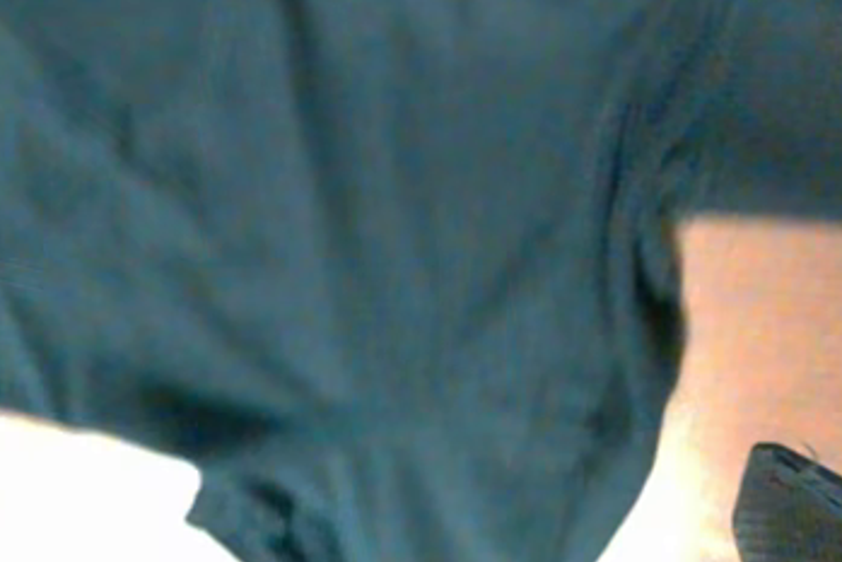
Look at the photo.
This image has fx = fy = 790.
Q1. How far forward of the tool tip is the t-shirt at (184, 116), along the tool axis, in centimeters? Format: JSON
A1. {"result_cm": 24.4}

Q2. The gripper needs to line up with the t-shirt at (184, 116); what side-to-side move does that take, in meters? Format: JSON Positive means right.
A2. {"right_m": -0.069}

